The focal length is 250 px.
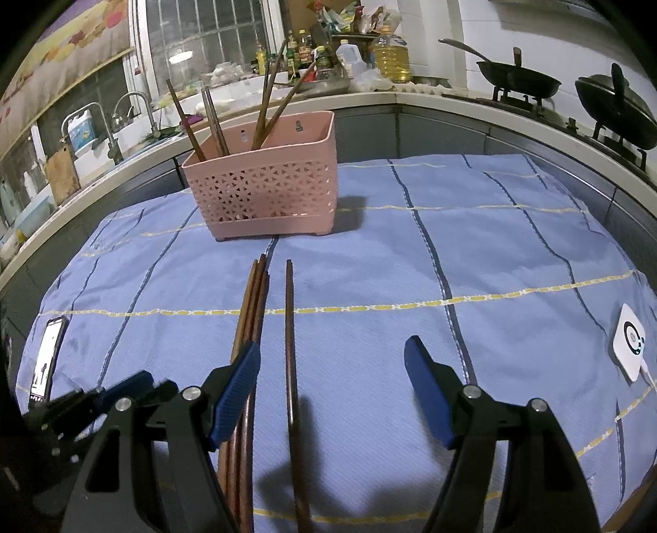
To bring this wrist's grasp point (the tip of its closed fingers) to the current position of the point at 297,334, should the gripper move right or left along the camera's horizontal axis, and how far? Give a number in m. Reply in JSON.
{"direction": "left", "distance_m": 0.027}

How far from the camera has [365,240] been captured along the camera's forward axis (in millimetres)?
253

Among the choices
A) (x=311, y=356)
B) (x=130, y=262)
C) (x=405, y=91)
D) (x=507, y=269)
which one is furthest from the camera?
(x=405, y=91)

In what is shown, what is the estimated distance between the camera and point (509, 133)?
1.394 feet

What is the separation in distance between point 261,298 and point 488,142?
675 mm

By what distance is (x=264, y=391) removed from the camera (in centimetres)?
16.0

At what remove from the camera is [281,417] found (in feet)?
0.481

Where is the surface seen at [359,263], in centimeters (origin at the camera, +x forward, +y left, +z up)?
(23.3, -2.7, 1.5)

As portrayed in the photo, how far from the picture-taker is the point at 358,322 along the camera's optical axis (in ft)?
0.627

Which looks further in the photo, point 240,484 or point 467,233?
point 467,233

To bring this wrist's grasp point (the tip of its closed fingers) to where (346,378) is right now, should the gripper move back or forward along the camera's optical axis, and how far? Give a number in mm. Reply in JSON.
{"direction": "forward", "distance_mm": 33}

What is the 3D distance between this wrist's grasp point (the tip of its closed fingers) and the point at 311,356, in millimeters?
53

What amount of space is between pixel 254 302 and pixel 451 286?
16.9 centimetres

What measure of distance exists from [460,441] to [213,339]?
0.192m

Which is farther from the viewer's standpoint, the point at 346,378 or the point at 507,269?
the point at 507,269

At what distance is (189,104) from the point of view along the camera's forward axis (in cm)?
79.9

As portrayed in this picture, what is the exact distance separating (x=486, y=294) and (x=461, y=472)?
18.0 cm

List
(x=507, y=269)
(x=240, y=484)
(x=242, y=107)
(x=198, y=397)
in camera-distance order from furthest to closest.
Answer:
(x=242, y=107), (x=507, y=269), (x=240, y=484), (x=198, y=397)

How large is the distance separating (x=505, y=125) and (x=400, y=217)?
1.569ft

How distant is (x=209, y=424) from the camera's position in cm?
6.4

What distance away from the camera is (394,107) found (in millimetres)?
726

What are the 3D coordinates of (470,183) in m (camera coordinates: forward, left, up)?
(0.332, -0.221, 0.151)

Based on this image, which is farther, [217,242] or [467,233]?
[217,242]

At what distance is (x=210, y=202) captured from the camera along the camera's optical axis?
24.8cm

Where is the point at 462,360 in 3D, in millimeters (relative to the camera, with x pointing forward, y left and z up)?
(155, -93, -57)

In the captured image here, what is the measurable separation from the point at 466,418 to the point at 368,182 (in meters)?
0.356

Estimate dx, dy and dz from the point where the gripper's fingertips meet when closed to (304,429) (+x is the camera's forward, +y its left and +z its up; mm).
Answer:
(11, 18, -59)
